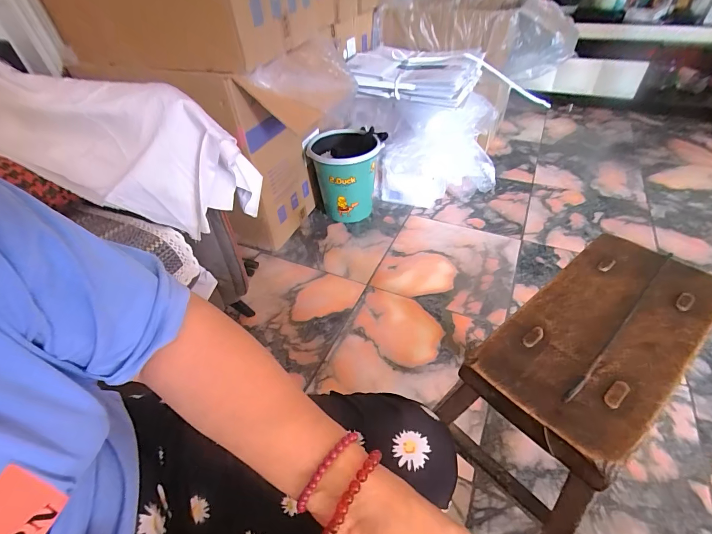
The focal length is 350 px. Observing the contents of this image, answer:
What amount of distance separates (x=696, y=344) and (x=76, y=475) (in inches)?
21.75

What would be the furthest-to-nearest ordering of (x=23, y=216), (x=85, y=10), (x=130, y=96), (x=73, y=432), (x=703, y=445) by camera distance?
(x=85, y=10) → (x=703, y=445) → (x=130, y=96) → (x=73, y=432) → (x=23, y=216)

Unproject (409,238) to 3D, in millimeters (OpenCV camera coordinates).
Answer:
(205, -110, 1335)

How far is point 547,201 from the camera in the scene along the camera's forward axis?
152.5 centimetres

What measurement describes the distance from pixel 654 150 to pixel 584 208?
806 mm

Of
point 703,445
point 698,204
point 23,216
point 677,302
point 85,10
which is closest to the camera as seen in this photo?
point 23,216

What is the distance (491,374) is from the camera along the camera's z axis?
34.2 centimetres

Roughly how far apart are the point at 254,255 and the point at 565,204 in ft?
4.353

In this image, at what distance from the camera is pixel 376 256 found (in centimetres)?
125.1

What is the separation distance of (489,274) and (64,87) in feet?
4.019

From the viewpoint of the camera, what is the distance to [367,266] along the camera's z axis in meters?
1.199

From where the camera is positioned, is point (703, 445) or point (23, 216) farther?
point (703, 445)

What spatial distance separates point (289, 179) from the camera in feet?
4.051

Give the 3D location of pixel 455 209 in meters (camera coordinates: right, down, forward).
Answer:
(0.426, -0.246, 1.478)

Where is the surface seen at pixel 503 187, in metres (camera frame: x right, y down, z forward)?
(0.691, -0.375, 1.620)

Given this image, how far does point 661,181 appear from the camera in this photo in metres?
1.615

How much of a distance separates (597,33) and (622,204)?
99.5 cm

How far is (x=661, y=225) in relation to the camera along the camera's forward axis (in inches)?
55.07

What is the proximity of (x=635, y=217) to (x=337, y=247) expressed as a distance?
4.076 feet

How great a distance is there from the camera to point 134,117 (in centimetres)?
65.9

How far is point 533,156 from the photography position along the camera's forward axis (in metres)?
1.834

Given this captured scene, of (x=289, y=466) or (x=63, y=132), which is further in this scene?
(x=63, y=132)

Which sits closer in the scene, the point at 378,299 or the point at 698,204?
the point at 378,299
